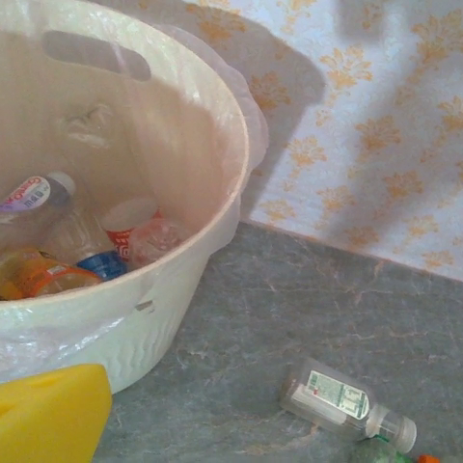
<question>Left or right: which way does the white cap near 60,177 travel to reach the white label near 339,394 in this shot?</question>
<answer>right</answer>
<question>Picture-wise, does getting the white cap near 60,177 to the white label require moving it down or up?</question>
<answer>down</answer>
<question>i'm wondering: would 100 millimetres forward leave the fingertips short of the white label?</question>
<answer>Yes</answer>
